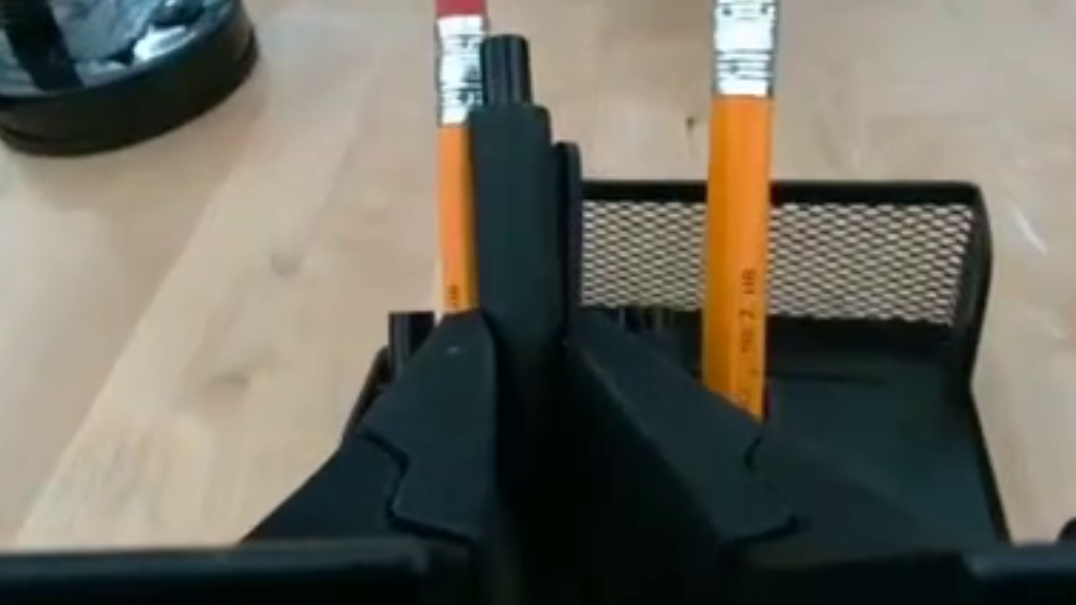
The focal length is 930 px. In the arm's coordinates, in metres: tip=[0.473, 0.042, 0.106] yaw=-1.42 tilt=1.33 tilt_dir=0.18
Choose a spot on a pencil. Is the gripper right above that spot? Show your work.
Pencil: at (734, 306)
Spot straight below the gripper: (527, 346)
Error right in the image: about 0.025 m
Error up in the image: about 0.002 m
Image right, in the arm's axes = (cos(yaw), sin(yaw)) = (cos(-1.42), sin(-1.42)) = (0.150, -0.989)
Image up, in the arm's axes = (-sin(yaw), cos(yaw)) = (0.989, 0.150)
Move = error right * image right + error up * image up = 0.025 * (0.150, -0.989) + 0.002 * (0.989, 0.150) = (0.006, -0.024) m
Goal = tip + move = (0.473, 0.042) + (0.006, -0.024) = (0.479, 0.018) m
Distance to move = sqrt(0.006^2 + (-0.024)^2) = 0.025 m
Lined up (within 0.02 m)? 0.025 >= 0.02, so no
